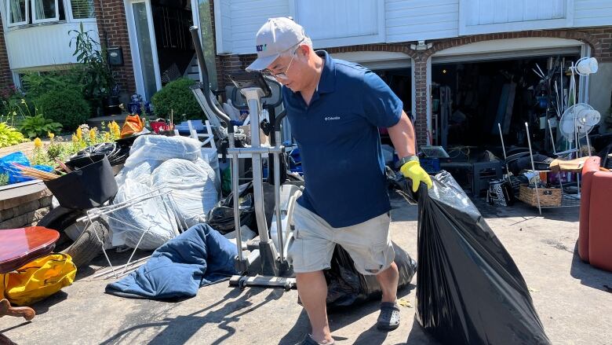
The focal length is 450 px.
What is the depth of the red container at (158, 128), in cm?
681.2
